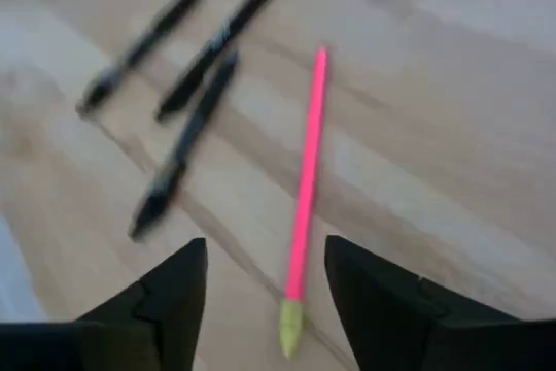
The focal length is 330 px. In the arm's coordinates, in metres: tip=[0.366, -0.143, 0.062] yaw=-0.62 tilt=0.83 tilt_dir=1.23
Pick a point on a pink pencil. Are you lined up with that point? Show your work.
Pink pencil: pixel (290, 307)
Where the gripper would land if it went straight down: (292, 281)
Offset right in the picture ≈ -0.002 m
Offset up in the picture ≈ -0.013 m
Picture right, in the arm's axes = (cos(yaw), sin(yaw)) = (cos(-0.62), sin(-0.62)) = (0.814, -0.581)
Picture up, in the arm's axes = (-sin(yaw), cos(yaw)) = (0.581, 0.814)
Move = offset right × picture right + offset up × picture up = -0.002 × (0.814, -0.581) + (-0.013) × (0.581, 0.814) = (-0.009, -0.009) m
Goal = tip + move = (0.366, -0.143) + (-0.009, -0.009) = (0.357, -0.152) m
Distance to move = √((-0.009)² + (-0.009)²) = 0.013 m
Lined up (within 0.02 m)? 0.013 < 0.02, so yes
